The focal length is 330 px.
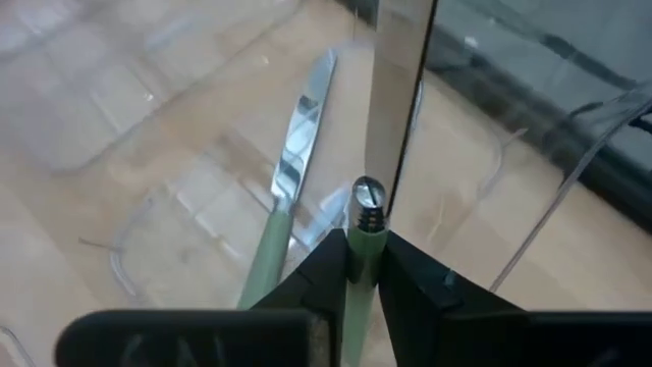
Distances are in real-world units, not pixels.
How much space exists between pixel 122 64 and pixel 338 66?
153 mm

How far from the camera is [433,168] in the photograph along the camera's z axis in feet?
0.645

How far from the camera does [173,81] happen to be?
22.5cm

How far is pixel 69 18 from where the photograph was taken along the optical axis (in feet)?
0.805

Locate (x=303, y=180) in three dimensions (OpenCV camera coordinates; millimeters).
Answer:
(-14, -2, 195)

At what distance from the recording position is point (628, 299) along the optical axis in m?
0.172

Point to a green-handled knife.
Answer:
[392,92]

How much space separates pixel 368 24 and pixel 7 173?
256 millimetres

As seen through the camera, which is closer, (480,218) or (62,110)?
(480,218)

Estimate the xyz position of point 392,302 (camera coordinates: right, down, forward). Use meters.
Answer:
(0.017, 0.031, 0.085)

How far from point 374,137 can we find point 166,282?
0.479 ft

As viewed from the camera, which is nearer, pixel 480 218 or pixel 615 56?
pixel 480 218

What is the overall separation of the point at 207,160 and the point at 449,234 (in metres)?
0.151

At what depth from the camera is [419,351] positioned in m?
0.068

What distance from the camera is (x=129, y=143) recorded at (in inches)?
8.24

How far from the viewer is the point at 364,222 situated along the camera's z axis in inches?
3.30

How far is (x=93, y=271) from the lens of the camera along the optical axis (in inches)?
7.20
